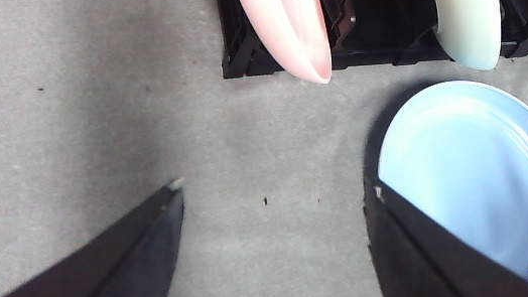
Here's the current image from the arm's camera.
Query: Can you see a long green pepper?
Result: No
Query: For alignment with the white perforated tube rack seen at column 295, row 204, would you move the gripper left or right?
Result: No white perforated tube rack visible
